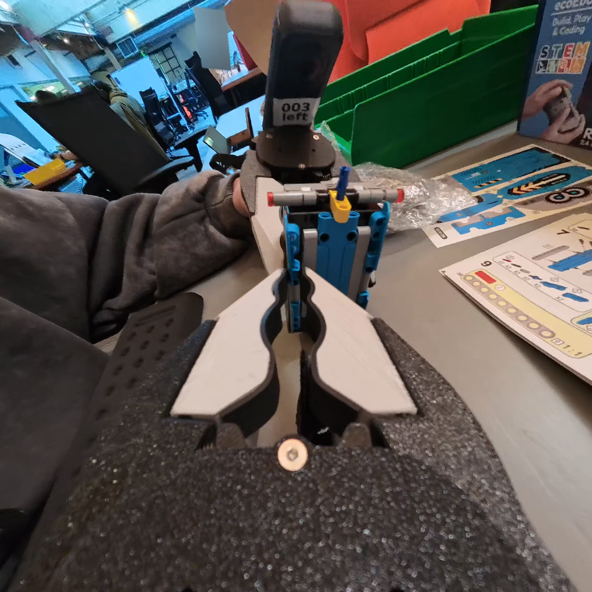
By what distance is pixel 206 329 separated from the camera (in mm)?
90

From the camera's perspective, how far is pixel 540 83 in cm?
27.6

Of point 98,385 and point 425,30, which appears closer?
point 98,385

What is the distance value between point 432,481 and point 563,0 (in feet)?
1.38

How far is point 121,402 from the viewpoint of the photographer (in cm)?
21.5

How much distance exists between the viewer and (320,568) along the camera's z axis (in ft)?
0.12

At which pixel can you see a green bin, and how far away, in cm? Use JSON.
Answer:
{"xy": [432, 105], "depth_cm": 31.3}

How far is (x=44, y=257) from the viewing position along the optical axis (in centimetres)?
28.0

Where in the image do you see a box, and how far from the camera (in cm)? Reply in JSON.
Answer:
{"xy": [557, 70], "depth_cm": 25.7}

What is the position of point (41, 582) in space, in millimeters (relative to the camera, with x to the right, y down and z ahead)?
(-40, 46, 40)

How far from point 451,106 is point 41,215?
1.701 ft

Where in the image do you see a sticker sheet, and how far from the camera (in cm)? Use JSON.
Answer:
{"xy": [512, 195], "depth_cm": 25.7}

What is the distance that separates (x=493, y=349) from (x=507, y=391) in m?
0.03

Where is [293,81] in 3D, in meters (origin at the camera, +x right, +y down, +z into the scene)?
(-0.002, -0.158, 0.183)

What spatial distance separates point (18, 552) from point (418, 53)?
0.79 meters

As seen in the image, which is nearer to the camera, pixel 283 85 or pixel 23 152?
pixel 283 85

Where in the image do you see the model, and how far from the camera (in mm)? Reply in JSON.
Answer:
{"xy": [336, 249], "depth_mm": 146}

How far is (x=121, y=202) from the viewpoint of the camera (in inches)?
13.47

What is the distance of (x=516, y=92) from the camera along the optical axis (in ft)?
1.06

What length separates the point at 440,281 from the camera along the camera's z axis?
8.57 inches

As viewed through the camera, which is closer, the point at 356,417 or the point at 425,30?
the point at 356,417
